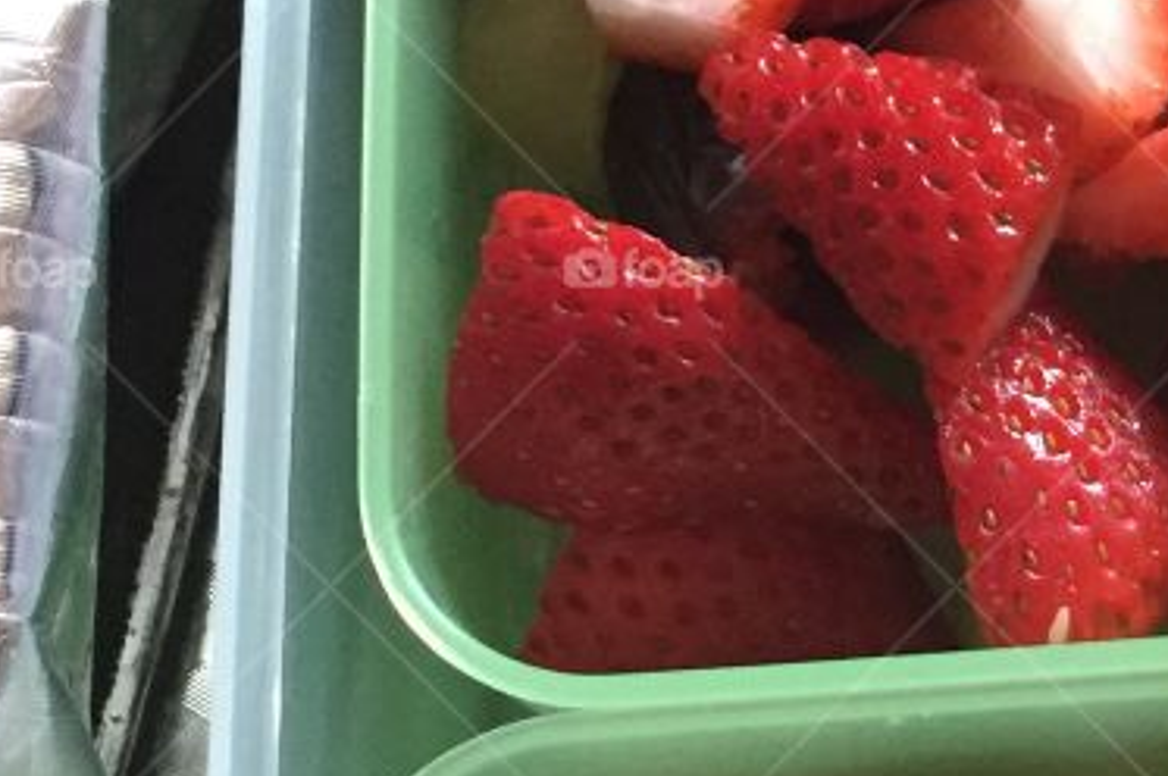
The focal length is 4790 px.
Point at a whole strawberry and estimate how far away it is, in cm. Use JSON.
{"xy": [659, 389], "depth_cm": 32.9}
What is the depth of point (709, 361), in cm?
33.0
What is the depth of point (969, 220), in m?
0.33
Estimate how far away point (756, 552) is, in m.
0.34
